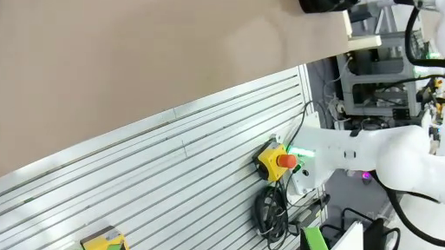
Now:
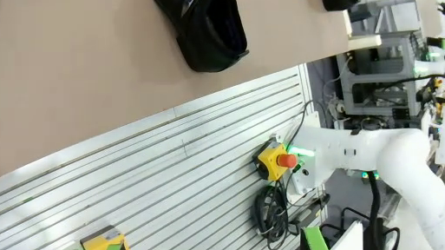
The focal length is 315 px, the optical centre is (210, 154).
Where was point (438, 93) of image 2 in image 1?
[438, 93]
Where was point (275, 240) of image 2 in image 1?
[275, 241]
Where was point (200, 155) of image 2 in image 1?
[200, 156]
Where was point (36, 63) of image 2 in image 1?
[37, 64]
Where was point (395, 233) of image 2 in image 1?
[395, 233]
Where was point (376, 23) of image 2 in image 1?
[376, 24]
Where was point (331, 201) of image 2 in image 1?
[331, 202]
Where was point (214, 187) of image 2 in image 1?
[214, 187]
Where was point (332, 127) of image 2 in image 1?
[332, 127]
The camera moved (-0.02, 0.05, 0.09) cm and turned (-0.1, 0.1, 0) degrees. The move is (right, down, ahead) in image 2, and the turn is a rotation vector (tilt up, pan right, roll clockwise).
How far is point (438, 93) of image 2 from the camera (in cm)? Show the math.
Match in image 1: (438, 93)
Lens distortion: too large to triangulate
Estimated depth ≈ 246.0 cm
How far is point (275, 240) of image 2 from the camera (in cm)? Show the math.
Match in image 1: (275, 241)
Lens distortion: small
Without the rotation = (275, 241) rotated by (0.1, -0.1, 0) degrees = (274, 240)
Parallax in x = 274 - 275 = -1 px, too small to triangulate
Estimated depth ≈ 87.9 cm
